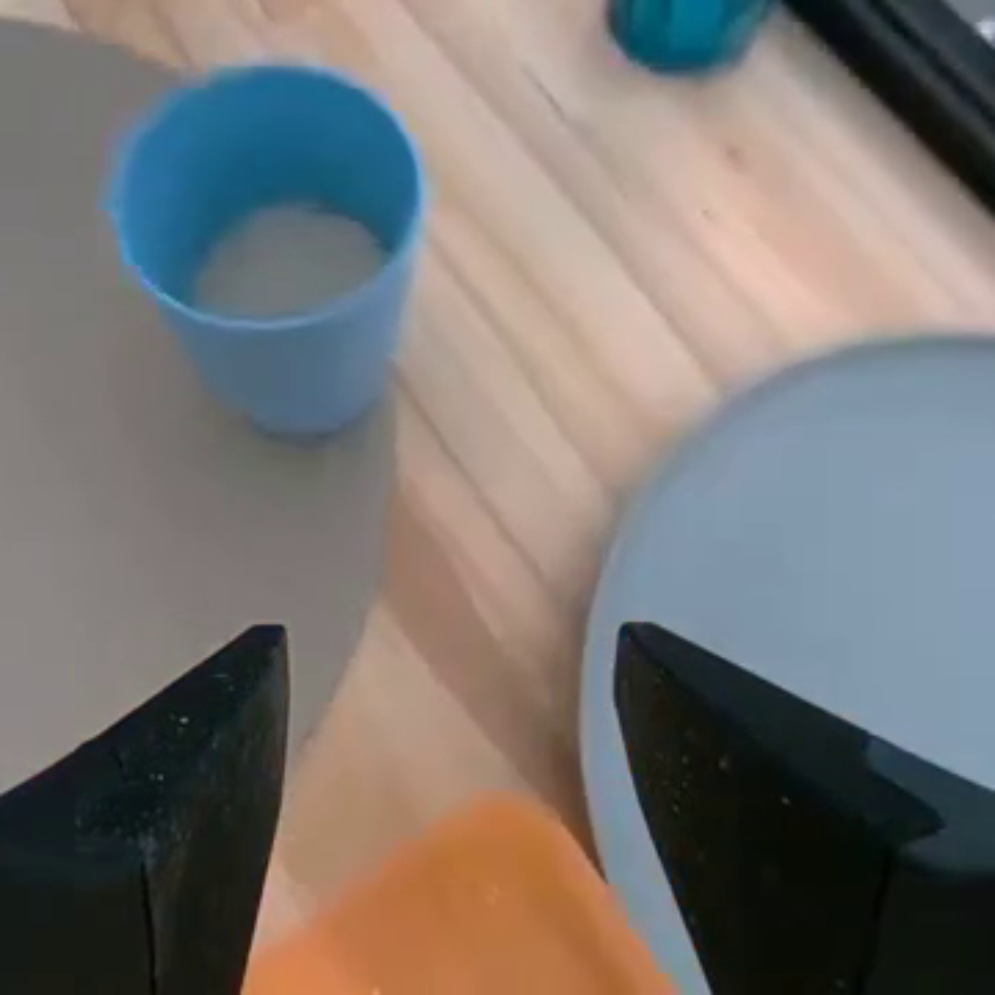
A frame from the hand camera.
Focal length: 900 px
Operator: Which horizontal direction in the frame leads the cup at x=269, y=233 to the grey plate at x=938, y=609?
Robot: right
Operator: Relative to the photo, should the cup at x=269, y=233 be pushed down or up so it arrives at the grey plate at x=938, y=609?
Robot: down
